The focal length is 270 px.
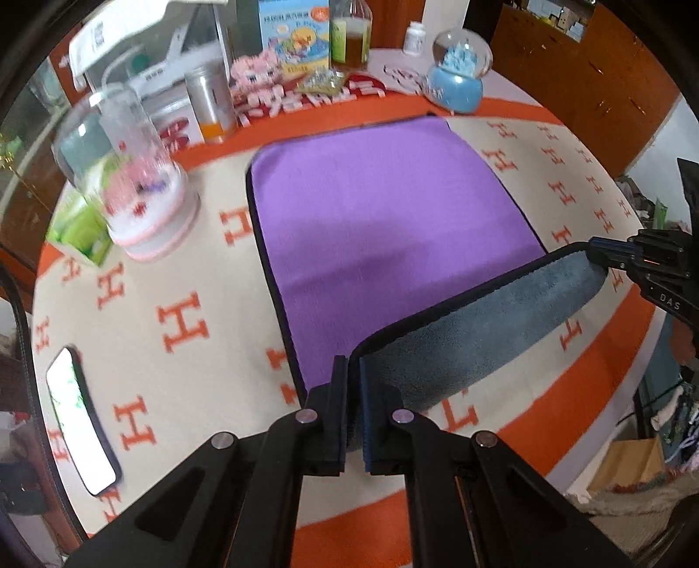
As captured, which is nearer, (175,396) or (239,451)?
(239,451)

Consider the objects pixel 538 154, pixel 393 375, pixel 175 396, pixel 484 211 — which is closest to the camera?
pixel 393 375

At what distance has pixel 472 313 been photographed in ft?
0.489

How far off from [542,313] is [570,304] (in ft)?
0.149

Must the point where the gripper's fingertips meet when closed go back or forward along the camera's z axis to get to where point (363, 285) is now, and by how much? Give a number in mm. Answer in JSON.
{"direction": "forward", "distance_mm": 87}

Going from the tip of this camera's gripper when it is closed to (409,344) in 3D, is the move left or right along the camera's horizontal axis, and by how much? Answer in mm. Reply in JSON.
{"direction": "right", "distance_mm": 33}

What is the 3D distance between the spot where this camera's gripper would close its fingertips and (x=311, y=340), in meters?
0.074

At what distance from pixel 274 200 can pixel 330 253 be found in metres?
0.082

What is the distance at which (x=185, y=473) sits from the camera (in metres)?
0.048

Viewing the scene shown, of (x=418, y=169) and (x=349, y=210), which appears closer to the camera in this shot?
(x=349, y=210)

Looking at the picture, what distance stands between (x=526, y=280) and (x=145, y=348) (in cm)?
31.5

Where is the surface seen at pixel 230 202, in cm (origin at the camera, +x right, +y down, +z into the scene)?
(-12.1, -9.7, 24.9)

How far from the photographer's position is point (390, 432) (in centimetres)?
7.2

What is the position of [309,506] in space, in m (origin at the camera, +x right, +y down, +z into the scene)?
(-0.029, 0.158, 0.155)

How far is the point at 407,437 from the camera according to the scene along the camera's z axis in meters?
0.069

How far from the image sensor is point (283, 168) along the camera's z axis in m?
0.260

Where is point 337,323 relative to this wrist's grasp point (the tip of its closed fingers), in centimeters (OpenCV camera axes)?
(-0.8, -1.4, 7.4)

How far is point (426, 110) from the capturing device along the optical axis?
336 millimetres

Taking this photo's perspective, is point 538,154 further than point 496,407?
Yes

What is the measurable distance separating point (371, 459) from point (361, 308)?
0.152 m

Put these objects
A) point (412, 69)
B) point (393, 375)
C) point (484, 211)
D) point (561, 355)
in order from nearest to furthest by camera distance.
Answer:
point (393, 375), point (561, 355), point (484, 211), point (412, 69)

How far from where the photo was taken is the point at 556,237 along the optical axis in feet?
0.854

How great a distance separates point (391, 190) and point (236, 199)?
0.160m

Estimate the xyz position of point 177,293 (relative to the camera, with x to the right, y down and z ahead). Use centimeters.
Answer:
(-15.6, -0.2, 21.0)

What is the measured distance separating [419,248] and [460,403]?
0.137 metres

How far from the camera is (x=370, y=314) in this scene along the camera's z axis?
0.684 ft

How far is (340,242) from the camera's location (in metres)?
0.230
